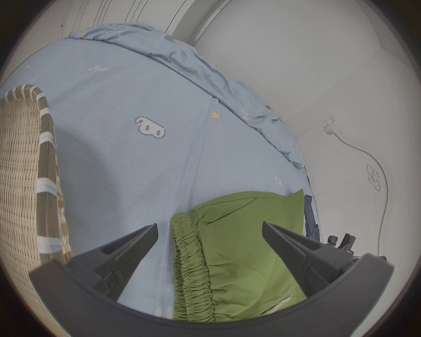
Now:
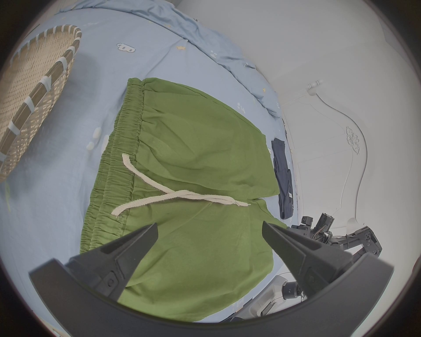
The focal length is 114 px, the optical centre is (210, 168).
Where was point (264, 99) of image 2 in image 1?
[290, 154]
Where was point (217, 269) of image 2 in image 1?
out of view
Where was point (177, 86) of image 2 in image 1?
[232, 203]
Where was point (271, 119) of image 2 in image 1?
[297, 173]
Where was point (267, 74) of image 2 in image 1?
[281, 114]
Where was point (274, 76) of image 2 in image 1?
[288, 115]
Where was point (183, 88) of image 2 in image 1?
[237, 202]
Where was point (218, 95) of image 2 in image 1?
[261, 179]
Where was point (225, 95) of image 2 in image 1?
[266, 175]
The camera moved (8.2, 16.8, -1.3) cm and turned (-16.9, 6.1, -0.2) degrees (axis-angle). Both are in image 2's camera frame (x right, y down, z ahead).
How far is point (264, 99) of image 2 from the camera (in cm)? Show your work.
Same point in image 1: (290, 154)
Lens distortion: too large to triangulate
Depth by eye: about 59.1 cm
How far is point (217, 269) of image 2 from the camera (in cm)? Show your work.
Same point in image 1: out of view, so can't triangulate
Depth by eye: about 16.7 cm
